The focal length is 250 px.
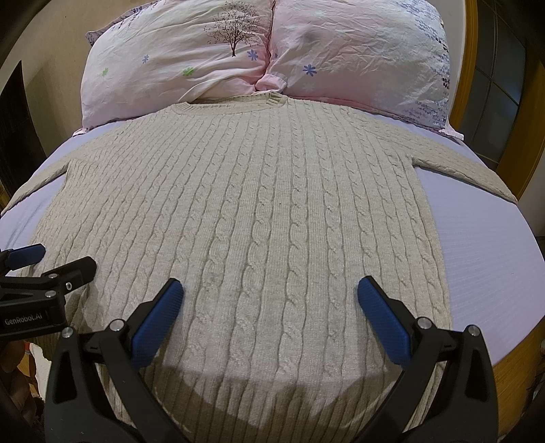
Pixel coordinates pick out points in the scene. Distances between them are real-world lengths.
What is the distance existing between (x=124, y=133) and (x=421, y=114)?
1.496 feet

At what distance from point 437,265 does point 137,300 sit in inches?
6.67

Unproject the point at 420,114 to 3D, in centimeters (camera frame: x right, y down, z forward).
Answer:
(24.9, -21.0, 32.5)

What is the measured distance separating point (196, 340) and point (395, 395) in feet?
0.269

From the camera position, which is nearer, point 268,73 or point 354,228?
point 354,228

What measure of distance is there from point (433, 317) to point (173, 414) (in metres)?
0.132

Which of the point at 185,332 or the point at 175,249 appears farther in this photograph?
the point at 175,249

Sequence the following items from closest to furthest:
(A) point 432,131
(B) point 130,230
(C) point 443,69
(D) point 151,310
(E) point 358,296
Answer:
(D) point 151,310
(E) point 358,296
(B) point 130,230
(C) point 443,69
(A) point 432,131

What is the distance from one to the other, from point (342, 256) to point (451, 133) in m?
0.417

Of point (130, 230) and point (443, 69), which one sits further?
point (443, 69)

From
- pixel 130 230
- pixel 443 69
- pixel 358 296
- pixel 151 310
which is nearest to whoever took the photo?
pixel 151 310

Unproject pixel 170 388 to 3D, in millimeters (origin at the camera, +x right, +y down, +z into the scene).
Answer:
(-45, 65, 80)

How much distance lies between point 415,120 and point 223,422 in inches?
18.27

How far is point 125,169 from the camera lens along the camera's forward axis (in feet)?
0.587

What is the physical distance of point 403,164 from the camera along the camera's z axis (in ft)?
0.621

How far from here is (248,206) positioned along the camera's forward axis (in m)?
0.148

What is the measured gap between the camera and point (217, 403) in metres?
0.078

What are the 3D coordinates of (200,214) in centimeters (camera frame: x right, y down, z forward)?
(-4.7, -1.3, 14.3)

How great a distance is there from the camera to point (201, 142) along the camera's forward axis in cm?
20.6

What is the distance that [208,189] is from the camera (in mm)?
158

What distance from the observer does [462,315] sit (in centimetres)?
12.2

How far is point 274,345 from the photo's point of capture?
0.095 m

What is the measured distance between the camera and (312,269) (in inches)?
4.72
